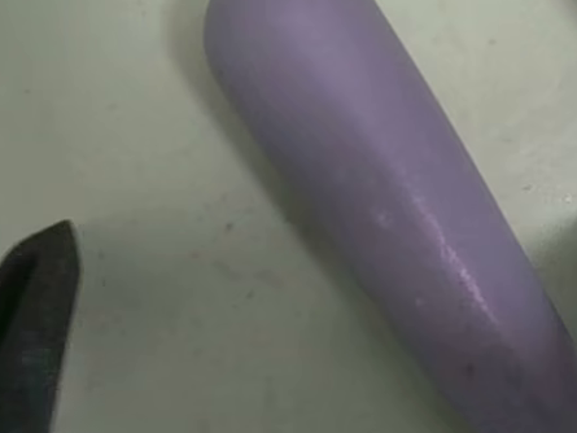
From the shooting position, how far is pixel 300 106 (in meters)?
0.102

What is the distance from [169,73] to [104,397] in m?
0.049

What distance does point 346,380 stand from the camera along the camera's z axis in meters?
0.121

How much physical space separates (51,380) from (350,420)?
0.143 feet

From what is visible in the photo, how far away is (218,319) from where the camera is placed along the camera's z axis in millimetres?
122

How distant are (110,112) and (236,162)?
0.019m

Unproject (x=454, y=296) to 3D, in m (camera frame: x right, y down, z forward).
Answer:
(0.020, 0.010, 0.104)

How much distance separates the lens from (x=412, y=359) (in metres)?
0.120

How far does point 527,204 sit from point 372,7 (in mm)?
34

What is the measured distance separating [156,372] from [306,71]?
0.051 m

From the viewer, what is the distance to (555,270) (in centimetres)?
11.5

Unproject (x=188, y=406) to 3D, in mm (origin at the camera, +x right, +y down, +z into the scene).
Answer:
(-15, 28, 123)

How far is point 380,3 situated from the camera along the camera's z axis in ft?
0.385

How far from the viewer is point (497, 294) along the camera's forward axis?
104 millimetres

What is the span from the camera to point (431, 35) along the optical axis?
0.117 metres

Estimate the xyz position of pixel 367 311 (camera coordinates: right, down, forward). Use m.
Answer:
(0.011, 0.014, 0.120)

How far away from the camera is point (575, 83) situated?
4.60 inches
